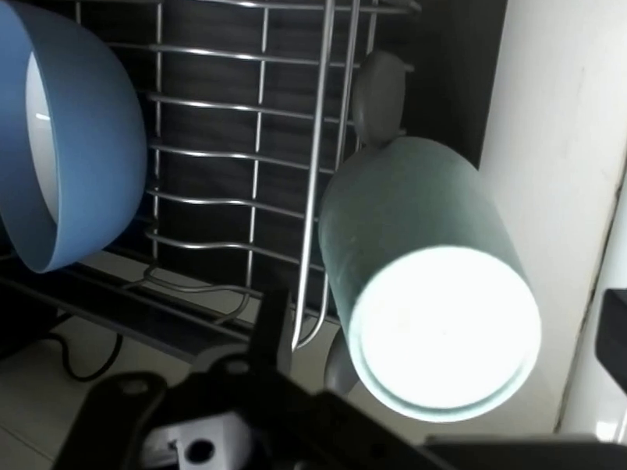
Input: Given the spot at pixel (253, 307) and the spot at pixel (445, 1), return the one farther from the camera.
Output: spot at pixel (253, 307)
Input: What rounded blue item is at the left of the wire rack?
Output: Bowl
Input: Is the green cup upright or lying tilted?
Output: Lying tilted
Input: hey which is further back, the blue bowl at pixel (101, 146) or the spot at pixel (45, 0)
Output: spot at pixel (45, 0)
Input: Tell me the distance between the spot at pixel (166, 464) and the blue bowl at pixel (101, 146). Answer in cm. Leave out the unit.
Output: 29.0
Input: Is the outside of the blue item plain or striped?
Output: Plain
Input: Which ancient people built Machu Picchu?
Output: The Inca
